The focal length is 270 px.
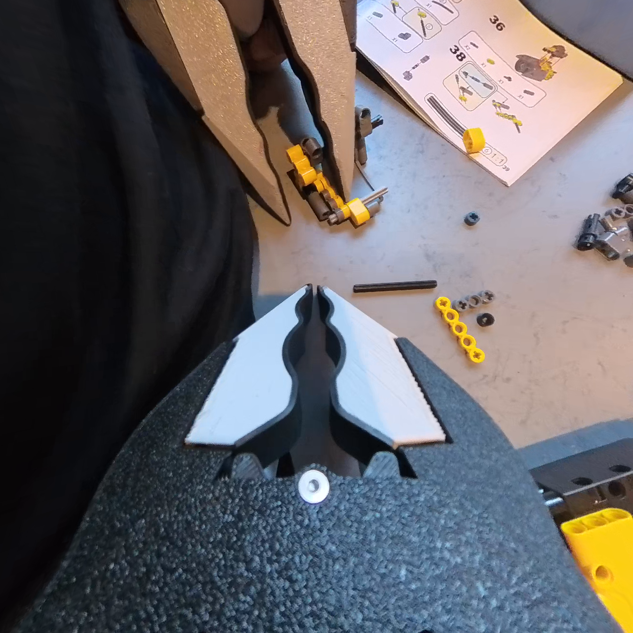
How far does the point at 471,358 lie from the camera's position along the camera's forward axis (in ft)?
0.458

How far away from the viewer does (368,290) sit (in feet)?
0.496

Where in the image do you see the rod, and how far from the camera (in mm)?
[394, 286], 151 mm

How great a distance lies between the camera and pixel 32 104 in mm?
72

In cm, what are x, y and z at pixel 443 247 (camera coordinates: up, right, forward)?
(4.2, 7.7, 16.0)

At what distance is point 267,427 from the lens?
0.066 m

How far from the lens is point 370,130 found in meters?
0.154

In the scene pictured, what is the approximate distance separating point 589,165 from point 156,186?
253 mm

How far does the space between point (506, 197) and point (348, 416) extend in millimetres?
179

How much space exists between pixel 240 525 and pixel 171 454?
25 millimetres

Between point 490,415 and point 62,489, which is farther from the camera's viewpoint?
point 490,415

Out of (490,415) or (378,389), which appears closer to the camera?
(378,389)

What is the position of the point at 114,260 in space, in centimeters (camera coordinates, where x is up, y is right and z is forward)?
(2.1, -7.7, 10.2)

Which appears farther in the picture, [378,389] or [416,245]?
[416,245]

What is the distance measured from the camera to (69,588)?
1.66 inches

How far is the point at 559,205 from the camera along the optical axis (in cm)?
16.5

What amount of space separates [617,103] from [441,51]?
0.125m

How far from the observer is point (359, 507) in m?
0.049
